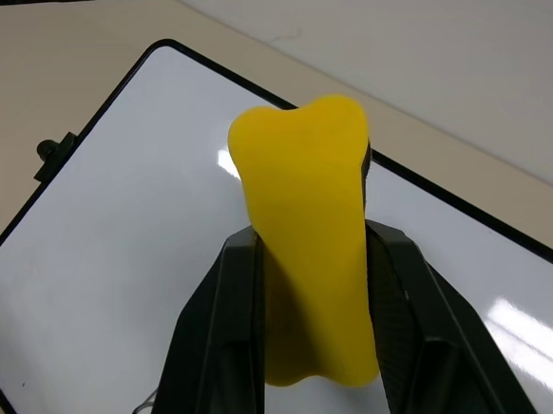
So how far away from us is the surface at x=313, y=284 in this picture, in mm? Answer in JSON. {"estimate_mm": 88}
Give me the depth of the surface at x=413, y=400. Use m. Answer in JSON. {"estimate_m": 0.068}
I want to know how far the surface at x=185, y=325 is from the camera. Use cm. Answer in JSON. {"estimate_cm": 6.6}
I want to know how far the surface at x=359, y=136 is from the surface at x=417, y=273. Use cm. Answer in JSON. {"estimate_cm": 3.7}
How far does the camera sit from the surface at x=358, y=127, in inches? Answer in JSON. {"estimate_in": 3.6}
